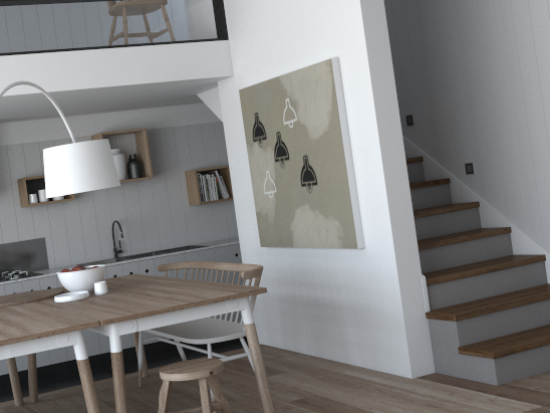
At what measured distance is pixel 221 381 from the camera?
6.04 meters

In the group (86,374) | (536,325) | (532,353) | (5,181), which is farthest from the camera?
(5,181)

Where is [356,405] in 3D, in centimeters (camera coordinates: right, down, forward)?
(45, 111, 506)

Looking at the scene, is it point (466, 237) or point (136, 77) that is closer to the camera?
point (466, 237)

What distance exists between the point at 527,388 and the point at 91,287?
8.51 feet

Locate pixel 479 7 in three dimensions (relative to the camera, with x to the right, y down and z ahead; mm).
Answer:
(1400, -1379, 6290)

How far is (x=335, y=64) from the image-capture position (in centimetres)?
569

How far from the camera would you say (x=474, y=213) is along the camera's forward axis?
6537 millimetres

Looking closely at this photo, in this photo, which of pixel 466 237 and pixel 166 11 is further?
pixel 166 11

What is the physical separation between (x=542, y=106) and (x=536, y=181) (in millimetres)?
503

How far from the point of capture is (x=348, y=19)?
5557mm

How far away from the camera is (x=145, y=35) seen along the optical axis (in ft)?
22.0

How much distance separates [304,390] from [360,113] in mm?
1744

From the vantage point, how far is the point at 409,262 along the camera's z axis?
5.54m

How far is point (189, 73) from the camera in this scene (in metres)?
6.79

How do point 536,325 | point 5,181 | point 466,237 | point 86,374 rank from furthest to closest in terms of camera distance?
point 5,181
point 466,237
point 536,325
point 86,374

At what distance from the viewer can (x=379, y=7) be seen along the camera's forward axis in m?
5.50

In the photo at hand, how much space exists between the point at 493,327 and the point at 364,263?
86 cm

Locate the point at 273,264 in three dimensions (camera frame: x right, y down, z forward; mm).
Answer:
(-16, 444, 6838)

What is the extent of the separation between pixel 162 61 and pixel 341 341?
2.47 meters

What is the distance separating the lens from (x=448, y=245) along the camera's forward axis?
6.06 metres

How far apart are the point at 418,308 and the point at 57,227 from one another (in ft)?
12.9

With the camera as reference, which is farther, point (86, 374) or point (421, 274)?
point (421, 274)
